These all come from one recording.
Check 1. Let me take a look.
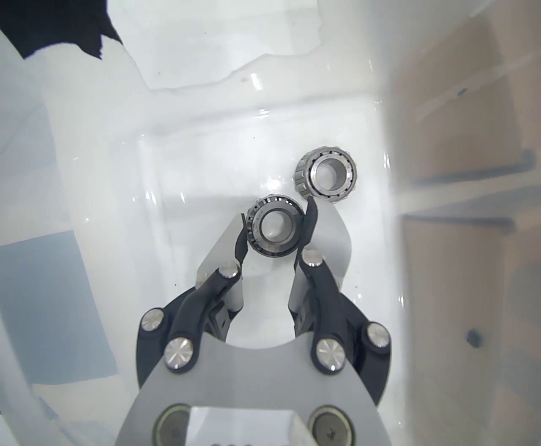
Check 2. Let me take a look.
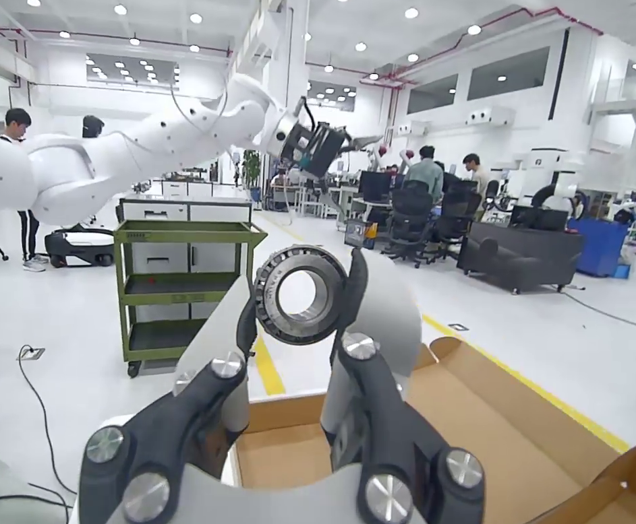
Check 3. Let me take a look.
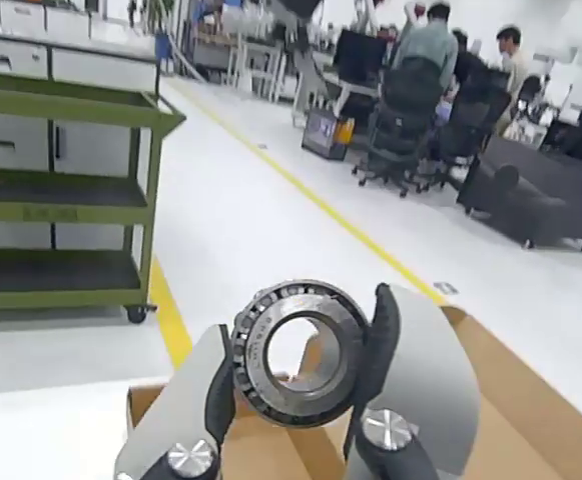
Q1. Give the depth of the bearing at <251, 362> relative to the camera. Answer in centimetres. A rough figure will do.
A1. About 12 cm

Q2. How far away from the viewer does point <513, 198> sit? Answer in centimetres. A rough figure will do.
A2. About 371 cm

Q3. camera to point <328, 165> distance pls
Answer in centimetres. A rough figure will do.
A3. About 449 cm

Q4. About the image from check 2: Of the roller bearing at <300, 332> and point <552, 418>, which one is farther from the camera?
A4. Point <552, 418>

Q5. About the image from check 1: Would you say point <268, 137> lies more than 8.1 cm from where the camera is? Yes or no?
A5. Yes

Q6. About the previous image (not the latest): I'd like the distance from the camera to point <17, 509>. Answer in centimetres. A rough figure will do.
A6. About 51 cm

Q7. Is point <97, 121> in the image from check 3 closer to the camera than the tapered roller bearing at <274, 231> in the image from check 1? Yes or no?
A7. No

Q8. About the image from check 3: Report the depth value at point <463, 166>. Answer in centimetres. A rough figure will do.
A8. About 442 cm

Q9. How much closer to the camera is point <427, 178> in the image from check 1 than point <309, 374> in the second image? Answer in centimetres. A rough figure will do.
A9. 167 cm

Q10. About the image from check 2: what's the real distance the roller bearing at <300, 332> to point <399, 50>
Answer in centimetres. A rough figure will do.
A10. About 797 cm

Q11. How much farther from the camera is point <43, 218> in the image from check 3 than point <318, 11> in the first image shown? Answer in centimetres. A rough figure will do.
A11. 137 cm

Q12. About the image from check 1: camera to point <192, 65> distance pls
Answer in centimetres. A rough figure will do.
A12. About 14 cm

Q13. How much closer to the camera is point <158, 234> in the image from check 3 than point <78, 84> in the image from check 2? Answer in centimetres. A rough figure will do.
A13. 365 cm

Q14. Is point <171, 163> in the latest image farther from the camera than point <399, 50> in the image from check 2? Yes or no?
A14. No

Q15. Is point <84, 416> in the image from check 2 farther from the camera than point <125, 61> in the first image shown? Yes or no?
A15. Yes

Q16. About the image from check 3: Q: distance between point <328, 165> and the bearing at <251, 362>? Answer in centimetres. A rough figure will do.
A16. About 443 cm

